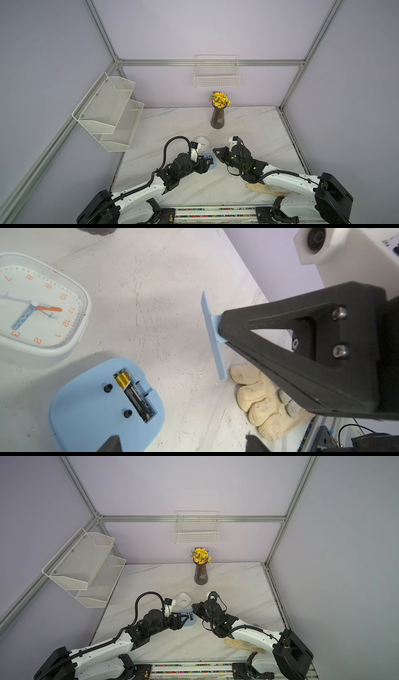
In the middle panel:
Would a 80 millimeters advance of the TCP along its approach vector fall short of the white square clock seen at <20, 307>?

yes

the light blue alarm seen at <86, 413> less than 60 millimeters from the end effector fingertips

no

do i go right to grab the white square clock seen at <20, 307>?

no

